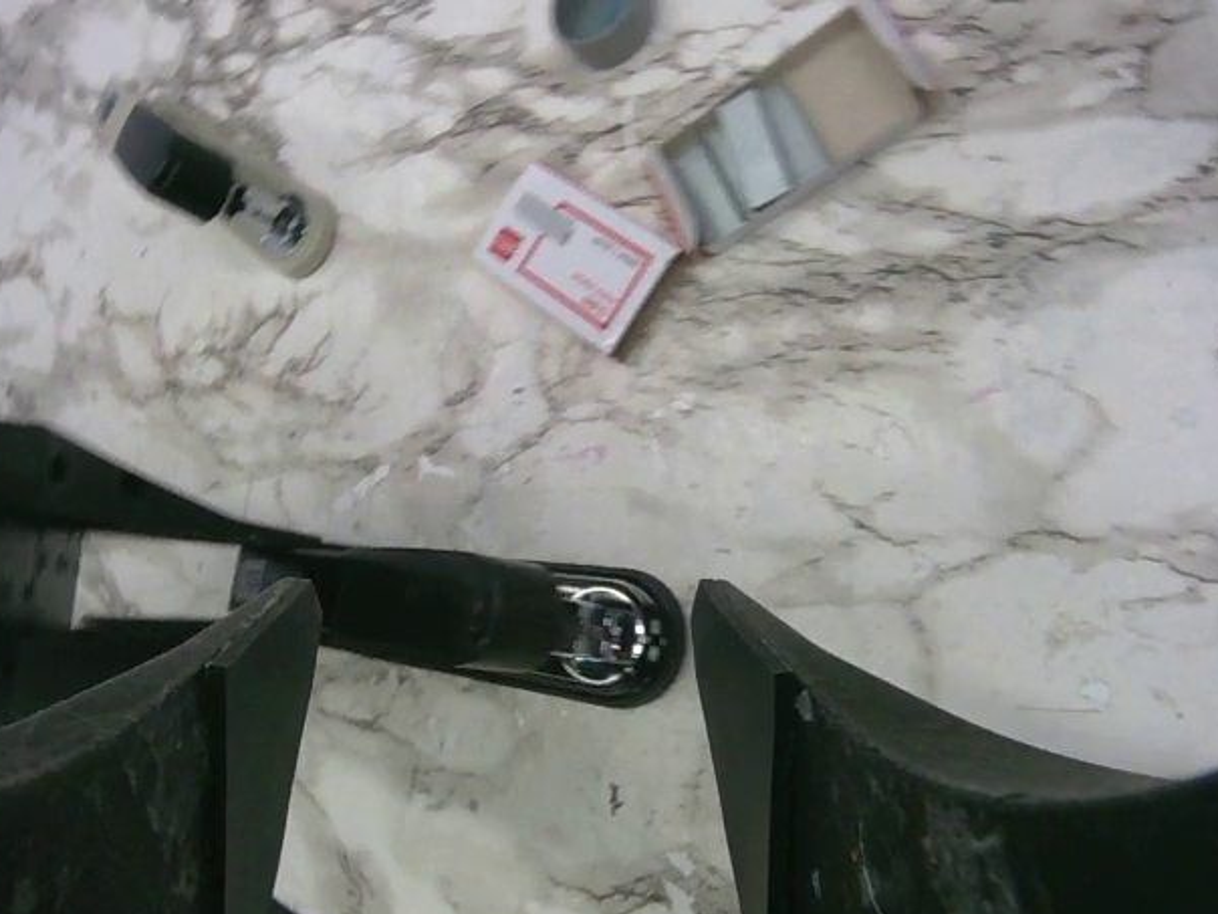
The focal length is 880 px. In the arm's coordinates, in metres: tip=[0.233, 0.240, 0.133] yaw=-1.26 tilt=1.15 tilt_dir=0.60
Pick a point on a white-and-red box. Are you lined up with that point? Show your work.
White-and-red box: at (573, 253)
Going straight down, the gripper lands at: (750, 621)
Gap right in the picture ≈ -0.045 m
Gap up in the picture ≈ 0.118 m
Picture right, in the arm's axes = (cos(yaw), sin(yaw)) = (cos(-1.26), sin(-1.26)) = (0.306, -0.952)
Picture up, in the arm's axes = (-sin(yaw), cos(yaw)) = (0.952, 0.306)
Move = gap right × picture right + gap up × picture up = -0.045 × (0.306, -0.952) + 0.118 × (0.952, 0.306) = (0.099, 0.079) m
Goal = tip + move = (0.233, 0.240) + (0.099, 0.079) = (0.332, 0.319) m
Distance to move = √(0.099² + 0.079²) = 0.127 m
Lined up (within 0.02 m)? 0.127 ≥ 0.02, so no
